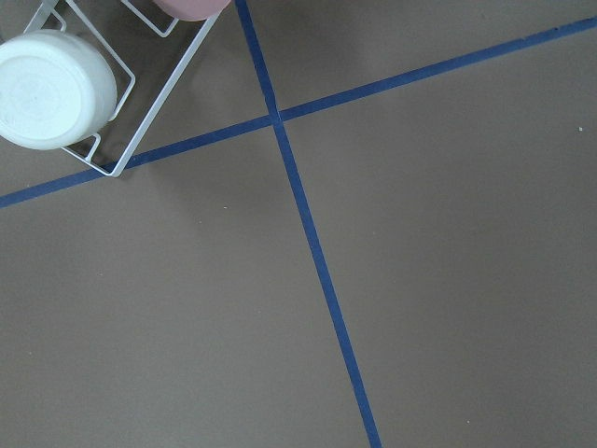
<question>Say the depth of the surface at (426, 395).</question>
<answer>0.401 m</answer>
<question>Give the depth of the surface at (78, 195) relative to the camera.</question>
<answer>0.391 m</answer>
<question>please estimate depth for the surface at (202, 288)</question>
<answer>0.396 m</answer>
<question>Estimate the distance from the camera to the surface at (303, 63).</question>
<answer>0.389 m</answer>
